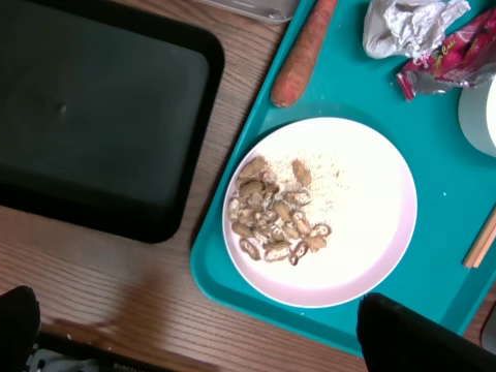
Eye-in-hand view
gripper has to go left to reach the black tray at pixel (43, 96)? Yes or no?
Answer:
yes
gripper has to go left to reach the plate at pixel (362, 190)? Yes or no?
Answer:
no
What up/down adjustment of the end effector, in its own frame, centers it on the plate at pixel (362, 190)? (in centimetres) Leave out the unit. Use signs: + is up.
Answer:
-7.5
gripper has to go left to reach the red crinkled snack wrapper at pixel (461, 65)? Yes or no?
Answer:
no
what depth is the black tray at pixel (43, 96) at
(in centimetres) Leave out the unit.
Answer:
30.6
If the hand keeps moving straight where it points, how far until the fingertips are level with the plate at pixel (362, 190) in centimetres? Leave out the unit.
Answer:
22.3
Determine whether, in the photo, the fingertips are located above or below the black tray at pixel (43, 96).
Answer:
below
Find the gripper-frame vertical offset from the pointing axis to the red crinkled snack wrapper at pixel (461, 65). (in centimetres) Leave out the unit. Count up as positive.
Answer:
+4.0
